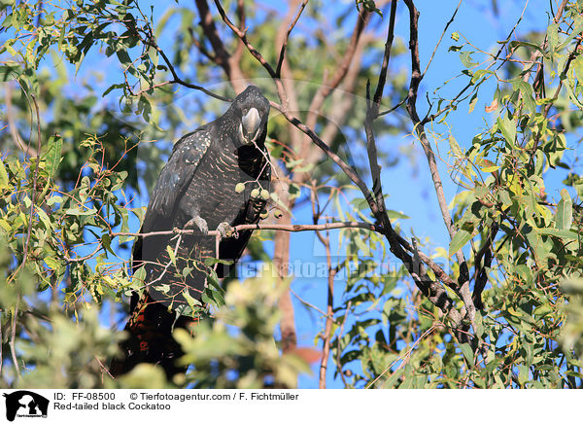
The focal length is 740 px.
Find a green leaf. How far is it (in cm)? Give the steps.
Position in the image: (53, 154)
Endpoints: (51, 177), (56, 134)
Span in pixels = √((56 - 51)² + (177 - 134)²) = 43 px
Physical span ≈ 7.5 cm
Depth = focal length × physical span / span in pixels = 740 × 7.5 / 43 = 129.1 cm
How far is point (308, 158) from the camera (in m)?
1.52
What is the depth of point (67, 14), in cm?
134.8
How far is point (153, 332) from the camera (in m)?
1.45
